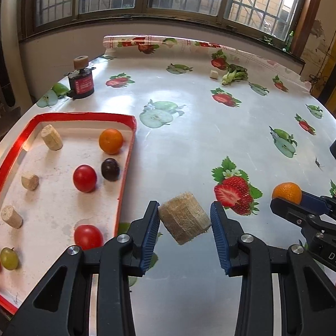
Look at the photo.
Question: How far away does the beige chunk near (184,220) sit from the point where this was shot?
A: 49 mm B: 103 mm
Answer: B

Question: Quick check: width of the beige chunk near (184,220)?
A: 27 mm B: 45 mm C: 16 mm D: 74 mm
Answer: A

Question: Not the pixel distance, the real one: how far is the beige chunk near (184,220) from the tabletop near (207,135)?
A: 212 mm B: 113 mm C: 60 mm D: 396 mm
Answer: A

